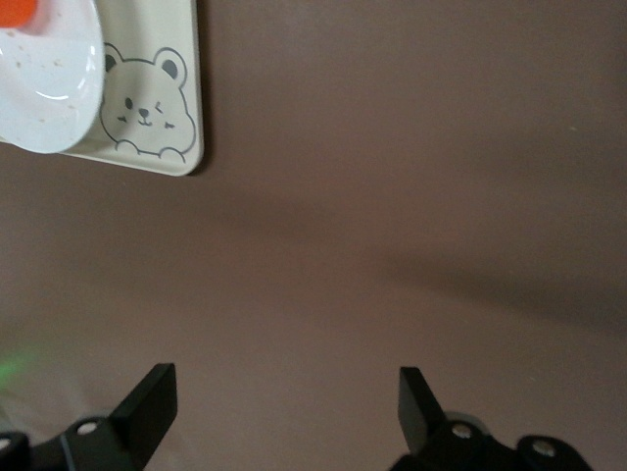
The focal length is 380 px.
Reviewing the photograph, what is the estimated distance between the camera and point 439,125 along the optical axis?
277 millimetres

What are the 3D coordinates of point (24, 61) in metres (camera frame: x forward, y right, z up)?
(0.389, -0.301, 0.182)

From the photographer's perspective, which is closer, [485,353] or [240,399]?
[485,353]

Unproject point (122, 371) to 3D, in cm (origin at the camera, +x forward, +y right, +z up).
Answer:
(55.4, -28.4, -19.8)

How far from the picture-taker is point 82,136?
1.318 feet

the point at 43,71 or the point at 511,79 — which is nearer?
the point at 511,79

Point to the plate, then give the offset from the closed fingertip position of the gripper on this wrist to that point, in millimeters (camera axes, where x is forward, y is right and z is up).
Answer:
(49, 88), offset (228, -268, 214)

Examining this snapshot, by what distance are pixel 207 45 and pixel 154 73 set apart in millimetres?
62

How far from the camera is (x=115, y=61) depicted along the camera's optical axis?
35.2cm

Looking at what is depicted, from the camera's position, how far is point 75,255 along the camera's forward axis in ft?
1.595

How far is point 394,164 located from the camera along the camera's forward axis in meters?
0.300

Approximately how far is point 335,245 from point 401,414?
0.693 ft

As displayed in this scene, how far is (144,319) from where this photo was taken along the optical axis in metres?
0.487

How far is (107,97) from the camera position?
371mm

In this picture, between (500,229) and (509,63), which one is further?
(500,229)

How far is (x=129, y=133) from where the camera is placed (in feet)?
1.237

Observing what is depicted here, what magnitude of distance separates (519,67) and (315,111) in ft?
0.481

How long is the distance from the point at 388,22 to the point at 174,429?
1.946 ft
